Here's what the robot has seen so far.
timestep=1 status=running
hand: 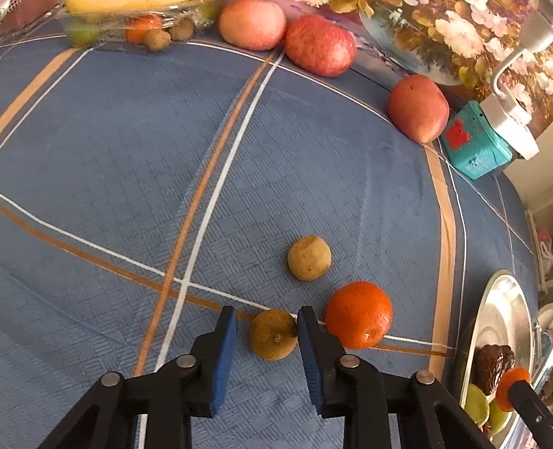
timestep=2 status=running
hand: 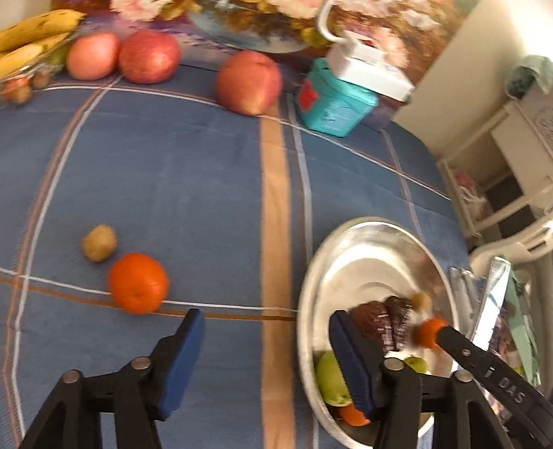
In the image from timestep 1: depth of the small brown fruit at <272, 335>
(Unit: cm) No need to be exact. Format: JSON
{"value_cm": 11}
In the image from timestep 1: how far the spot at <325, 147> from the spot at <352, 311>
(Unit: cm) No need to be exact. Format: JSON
{"value_cm": 12}
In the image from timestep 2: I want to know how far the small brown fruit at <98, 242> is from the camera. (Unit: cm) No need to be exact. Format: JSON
{"value_cm": 14}
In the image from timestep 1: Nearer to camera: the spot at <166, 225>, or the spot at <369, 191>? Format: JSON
{"value": "spot at <166, 225>"}
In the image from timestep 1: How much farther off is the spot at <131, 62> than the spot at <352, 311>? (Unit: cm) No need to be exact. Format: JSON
{"value_cm": 5}
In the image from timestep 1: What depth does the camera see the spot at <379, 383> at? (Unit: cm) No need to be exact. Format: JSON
{"value_cm": 6}
